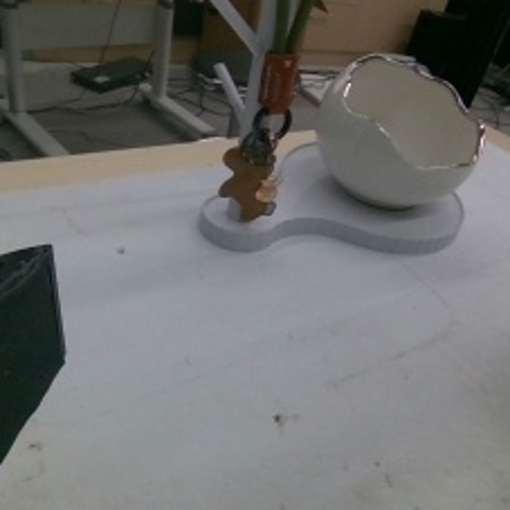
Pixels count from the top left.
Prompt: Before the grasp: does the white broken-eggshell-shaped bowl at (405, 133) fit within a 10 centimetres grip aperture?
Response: nope

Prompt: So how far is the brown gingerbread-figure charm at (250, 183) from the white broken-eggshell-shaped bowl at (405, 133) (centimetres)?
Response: Approximately 18.9 centimetres.

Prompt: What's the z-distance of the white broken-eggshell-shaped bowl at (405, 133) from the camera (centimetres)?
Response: 44.5 centimetres from the camera.

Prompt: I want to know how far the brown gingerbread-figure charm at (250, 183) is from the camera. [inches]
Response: Around 13.2 inches.

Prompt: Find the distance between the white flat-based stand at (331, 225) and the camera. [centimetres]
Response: It's about 38.2 centimetres away.

